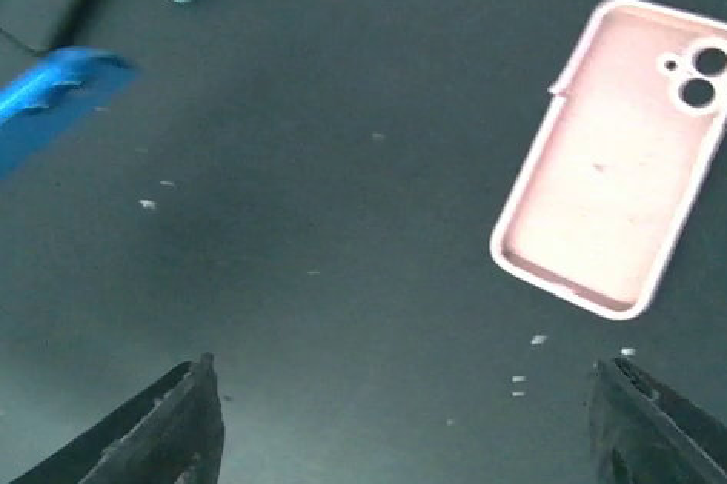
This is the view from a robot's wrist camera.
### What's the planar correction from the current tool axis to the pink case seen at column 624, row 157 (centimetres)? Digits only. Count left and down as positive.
-11.0, 4.6

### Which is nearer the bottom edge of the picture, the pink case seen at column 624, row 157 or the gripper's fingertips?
the gripper's fingertips

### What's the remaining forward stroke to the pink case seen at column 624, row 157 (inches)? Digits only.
7.9

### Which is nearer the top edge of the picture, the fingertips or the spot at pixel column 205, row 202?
the spot at pixel column 205, row 202

